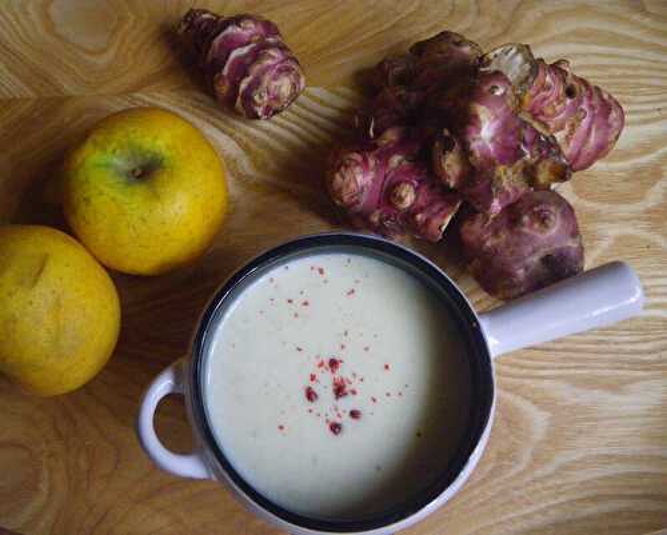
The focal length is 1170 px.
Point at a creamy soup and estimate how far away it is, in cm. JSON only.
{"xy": [338, 384], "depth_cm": 48.3}
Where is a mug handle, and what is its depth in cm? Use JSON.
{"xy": [564, 308], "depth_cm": 47.4}
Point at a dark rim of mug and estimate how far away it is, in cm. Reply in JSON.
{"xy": [475, 376], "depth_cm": 48.2}
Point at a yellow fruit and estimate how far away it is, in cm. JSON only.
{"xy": [144, 191], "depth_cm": 50.6}
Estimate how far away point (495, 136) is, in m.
0.51
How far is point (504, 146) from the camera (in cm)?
51.5
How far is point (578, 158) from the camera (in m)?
0.56
